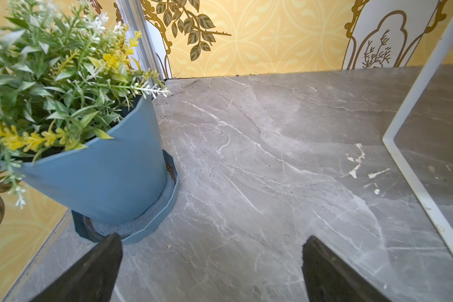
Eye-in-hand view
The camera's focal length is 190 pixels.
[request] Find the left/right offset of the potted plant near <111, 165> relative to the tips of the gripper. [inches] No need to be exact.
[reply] left by 3
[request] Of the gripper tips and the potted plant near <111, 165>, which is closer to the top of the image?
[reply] the potted plant near <111, 165>
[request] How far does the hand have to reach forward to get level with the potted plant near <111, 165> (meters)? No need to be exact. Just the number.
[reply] 0.07
